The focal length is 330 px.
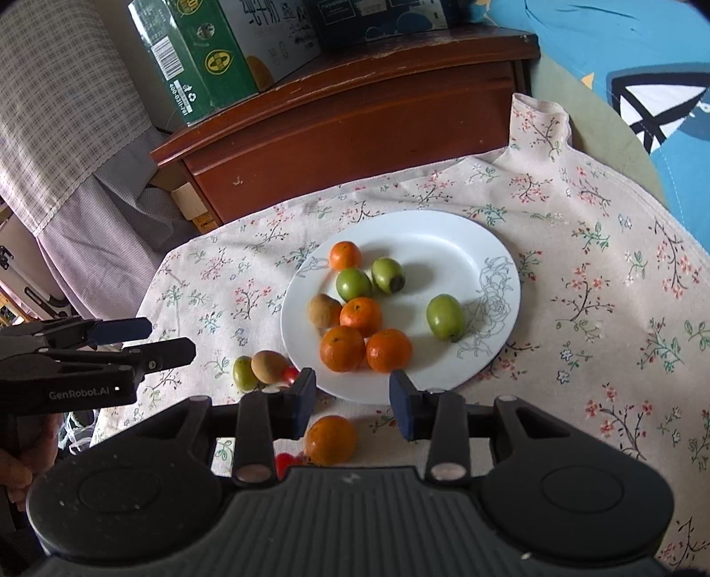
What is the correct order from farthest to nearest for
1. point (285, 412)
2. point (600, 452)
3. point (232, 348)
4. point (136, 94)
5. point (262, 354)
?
point (136, 94) → point (232, 348) → point (262, 354) → point (285, 412) → point (600, 452)

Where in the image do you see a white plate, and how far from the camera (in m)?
(443, 231), 0.302 m

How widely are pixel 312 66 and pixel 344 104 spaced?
0.093 m

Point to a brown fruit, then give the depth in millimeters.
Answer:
[267, 365], 253 millimeters

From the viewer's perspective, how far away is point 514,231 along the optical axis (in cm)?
28.0

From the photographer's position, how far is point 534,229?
273 millimetres

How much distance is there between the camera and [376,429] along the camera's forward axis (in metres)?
0.212

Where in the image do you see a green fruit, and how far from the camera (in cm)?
[243,373], 26.0 cm

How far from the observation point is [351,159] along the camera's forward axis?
381 mm

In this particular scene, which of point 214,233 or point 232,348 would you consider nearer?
point 232,348

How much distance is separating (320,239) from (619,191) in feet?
1.011

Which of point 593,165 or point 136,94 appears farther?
point 136,94

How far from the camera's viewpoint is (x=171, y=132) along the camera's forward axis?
0.700 meters

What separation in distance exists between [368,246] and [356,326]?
0.350 feet

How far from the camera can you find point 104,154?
0.450 meters

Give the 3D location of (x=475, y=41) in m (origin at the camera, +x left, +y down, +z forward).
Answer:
(-0.128, -0.263, 0.244)

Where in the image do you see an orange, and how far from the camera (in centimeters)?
(330, 439), 19.2 centimeters

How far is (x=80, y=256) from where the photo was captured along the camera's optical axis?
0.505 m

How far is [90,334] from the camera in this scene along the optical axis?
19.4 centimetres

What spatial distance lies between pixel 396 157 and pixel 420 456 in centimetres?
33.1

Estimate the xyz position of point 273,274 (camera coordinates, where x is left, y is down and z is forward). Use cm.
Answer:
(8.4, -2.7, 35.4)
